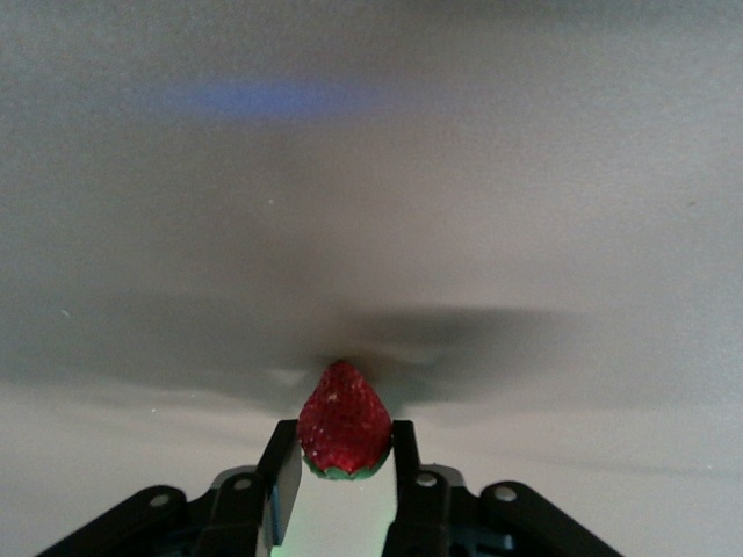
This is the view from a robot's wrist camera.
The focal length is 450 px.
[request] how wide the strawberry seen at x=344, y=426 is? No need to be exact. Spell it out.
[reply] Three centimetres.
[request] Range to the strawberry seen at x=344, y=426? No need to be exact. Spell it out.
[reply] Fourteen centimetres.
